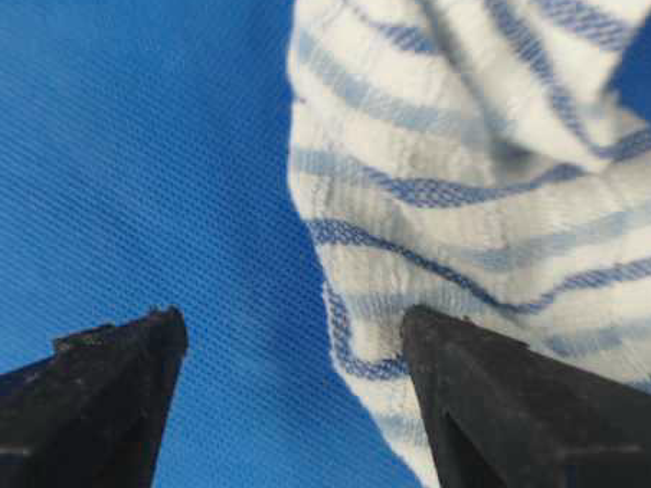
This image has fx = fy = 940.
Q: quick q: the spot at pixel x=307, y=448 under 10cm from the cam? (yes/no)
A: no
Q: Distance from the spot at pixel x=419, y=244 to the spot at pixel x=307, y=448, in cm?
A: Looks like 5.1cm.
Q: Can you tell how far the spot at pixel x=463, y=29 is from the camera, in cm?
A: 15.0cm.
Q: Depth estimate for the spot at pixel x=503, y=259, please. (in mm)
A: Roughly 171mm.
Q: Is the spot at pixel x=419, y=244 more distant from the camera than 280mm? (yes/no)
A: no
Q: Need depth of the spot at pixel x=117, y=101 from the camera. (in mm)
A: Roughly 189mm.
